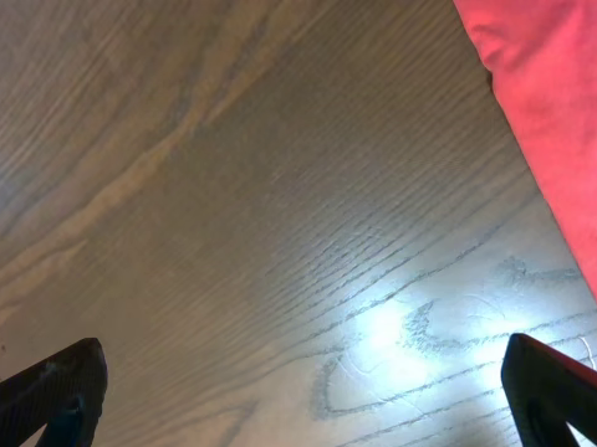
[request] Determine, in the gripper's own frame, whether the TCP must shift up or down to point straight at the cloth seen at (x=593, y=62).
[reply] up
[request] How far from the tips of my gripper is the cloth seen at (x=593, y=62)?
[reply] 8.4 inches
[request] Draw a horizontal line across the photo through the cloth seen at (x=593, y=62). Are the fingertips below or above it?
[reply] below
